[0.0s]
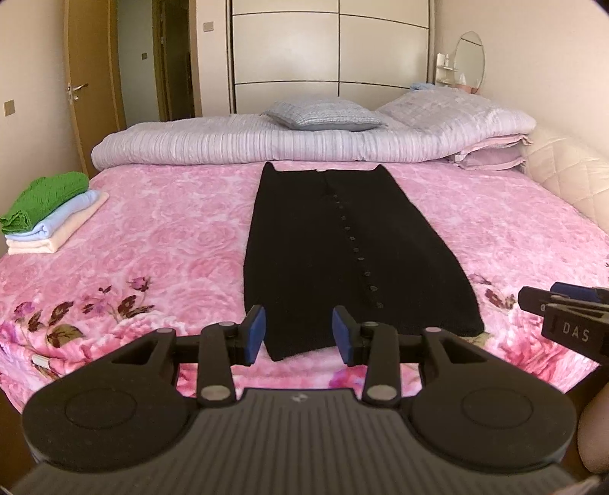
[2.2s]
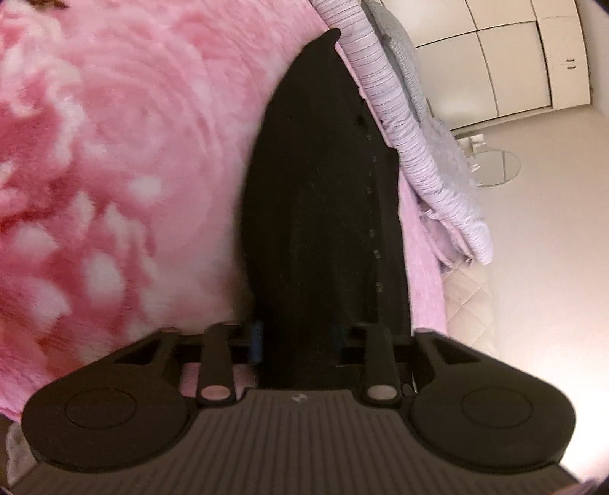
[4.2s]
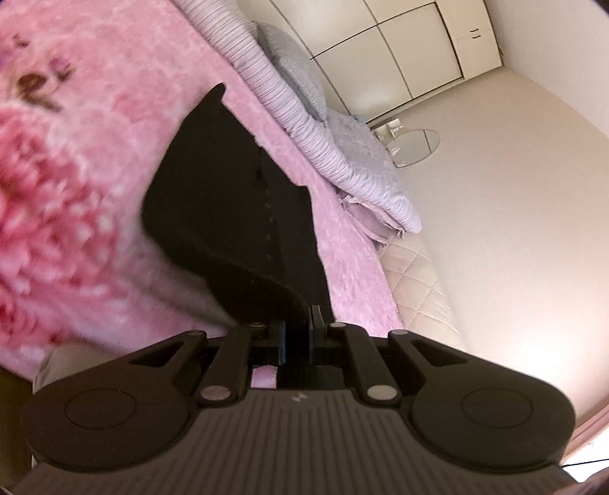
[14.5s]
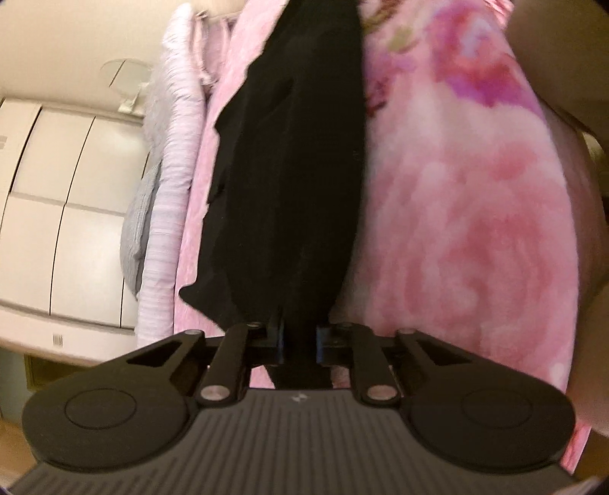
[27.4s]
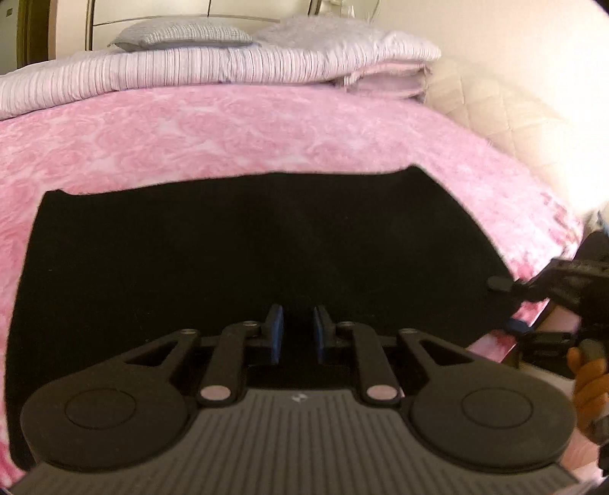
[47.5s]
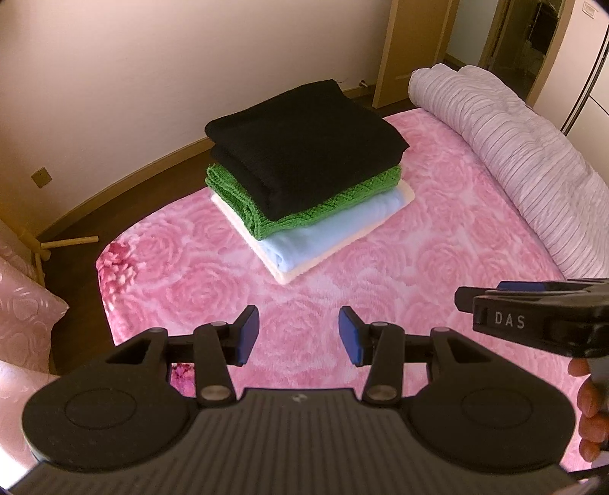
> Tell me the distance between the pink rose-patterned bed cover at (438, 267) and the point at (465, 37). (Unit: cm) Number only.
296.4
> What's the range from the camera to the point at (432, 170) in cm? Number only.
57.9
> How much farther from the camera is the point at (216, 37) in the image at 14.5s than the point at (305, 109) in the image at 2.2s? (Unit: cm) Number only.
67.7
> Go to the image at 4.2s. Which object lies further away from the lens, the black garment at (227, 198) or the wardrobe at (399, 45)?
wardrobe
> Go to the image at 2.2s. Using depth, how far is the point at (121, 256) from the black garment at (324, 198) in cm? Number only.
17.7
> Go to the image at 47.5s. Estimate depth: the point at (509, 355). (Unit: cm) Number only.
37.7
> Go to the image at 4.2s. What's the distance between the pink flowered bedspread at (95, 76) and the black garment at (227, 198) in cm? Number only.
26.2
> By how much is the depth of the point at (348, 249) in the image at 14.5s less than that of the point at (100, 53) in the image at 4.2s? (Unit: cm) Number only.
12.1
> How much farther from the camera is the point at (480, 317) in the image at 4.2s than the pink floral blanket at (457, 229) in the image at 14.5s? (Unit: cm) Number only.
117.5
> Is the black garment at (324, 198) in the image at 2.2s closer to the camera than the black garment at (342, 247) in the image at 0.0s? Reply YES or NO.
YES
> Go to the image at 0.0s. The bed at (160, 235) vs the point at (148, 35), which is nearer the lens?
bed at (160, 235)
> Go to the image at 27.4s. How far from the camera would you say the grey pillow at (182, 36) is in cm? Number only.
60.2
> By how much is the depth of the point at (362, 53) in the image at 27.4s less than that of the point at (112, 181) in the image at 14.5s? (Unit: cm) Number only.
114.4
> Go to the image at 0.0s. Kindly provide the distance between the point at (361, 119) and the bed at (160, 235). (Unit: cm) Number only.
87.5
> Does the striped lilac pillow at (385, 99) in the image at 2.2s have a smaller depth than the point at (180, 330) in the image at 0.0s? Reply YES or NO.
NO
